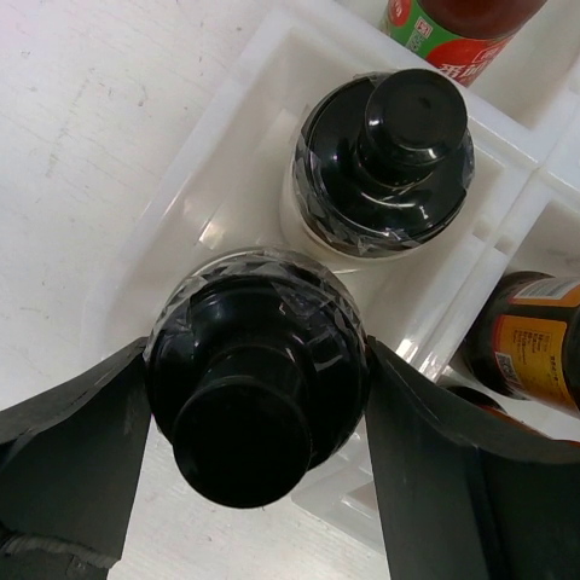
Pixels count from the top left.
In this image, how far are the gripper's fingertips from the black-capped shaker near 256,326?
3.8 centimeters away.
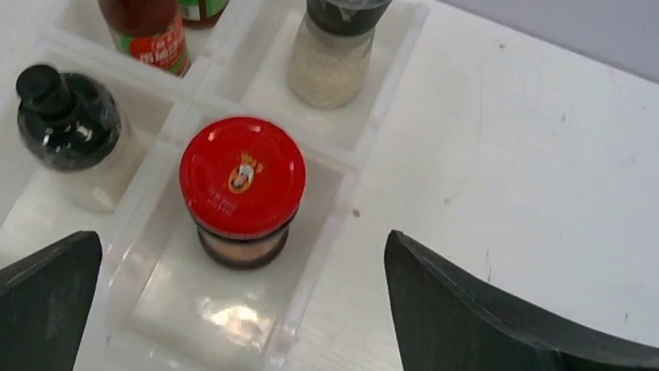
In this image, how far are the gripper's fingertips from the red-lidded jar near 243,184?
12.2 centimeters away.
